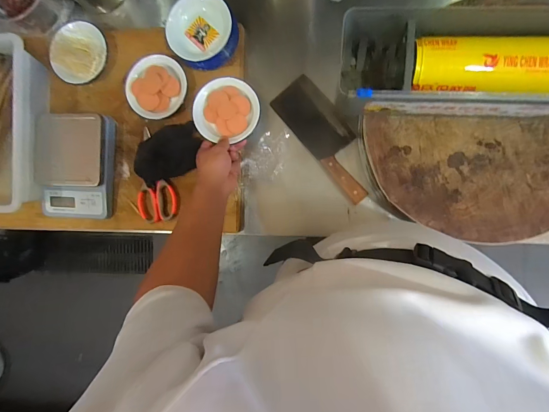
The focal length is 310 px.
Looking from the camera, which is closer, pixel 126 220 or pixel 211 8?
pixel 211 8

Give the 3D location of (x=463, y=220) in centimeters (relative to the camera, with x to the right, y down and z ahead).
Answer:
(32.8, 2.5, 52.6)

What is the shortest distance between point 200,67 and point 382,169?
419mm

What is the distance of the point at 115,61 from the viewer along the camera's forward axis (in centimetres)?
69.8

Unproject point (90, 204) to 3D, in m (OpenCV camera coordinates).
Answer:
(-0.401, -0.003, 0.688)

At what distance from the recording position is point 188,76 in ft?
2.165

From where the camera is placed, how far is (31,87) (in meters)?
0.665

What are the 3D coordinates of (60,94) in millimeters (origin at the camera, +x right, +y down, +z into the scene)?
(-486, -253, 714)

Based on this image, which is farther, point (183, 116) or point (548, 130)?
point (183, 116)

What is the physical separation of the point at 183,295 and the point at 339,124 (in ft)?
1.476

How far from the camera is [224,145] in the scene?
0.596 metres

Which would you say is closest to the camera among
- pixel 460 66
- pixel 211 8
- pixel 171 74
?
pixel 460 66

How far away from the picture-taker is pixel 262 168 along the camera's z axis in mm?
659

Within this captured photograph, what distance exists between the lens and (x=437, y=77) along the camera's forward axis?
0.443 meters

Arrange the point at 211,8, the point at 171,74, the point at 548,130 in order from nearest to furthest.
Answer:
1. the point at 548,130
2. the point at 211,8
3. the point at 171,74

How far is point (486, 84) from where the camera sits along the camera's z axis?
438 mm

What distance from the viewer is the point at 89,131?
649mm

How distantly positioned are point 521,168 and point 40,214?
993 mm

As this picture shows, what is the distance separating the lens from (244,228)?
0.677 metres

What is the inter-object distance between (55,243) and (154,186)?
142.6cm

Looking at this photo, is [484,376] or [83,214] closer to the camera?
[484,376]

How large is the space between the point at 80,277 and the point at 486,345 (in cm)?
212.8

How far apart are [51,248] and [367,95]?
1.892 metres
